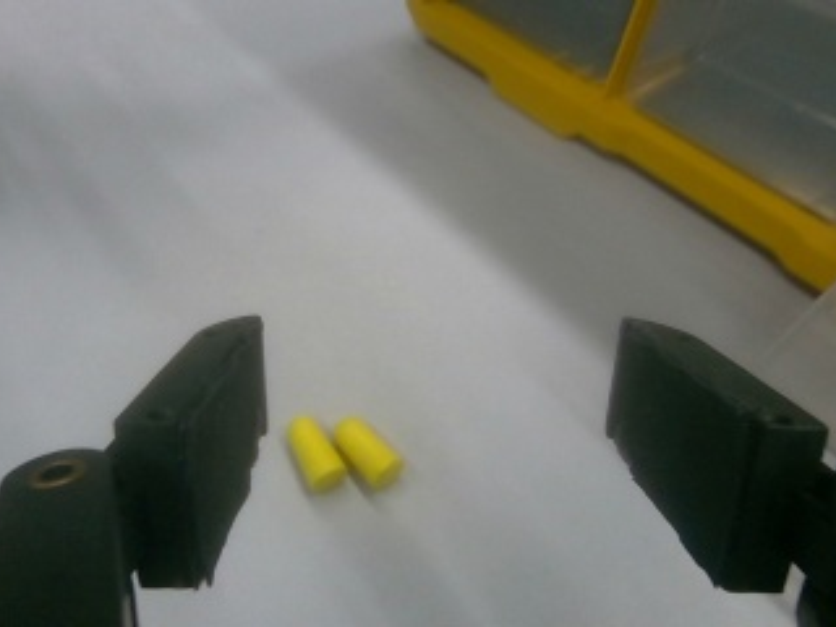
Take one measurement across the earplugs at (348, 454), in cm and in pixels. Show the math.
Actual span ≈ 3.2 cm
Opposite edges: (293, 454), (398, 454)
Span in pixels = 398 - 293 = 105 px
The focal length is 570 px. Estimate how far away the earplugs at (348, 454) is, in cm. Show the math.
Depth = focal length × actual span / span in pixels = 570 × 3.2 / 105 = 17.4 cm
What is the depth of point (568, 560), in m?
0.166
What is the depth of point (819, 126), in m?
0.208
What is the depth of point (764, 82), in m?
0.216
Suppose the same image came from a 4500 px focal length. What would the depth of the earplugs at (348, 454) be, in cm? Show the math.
Depth = focal length × actual span / span in pixels = 4500 × 3.2 / 105 = 137.1 cm
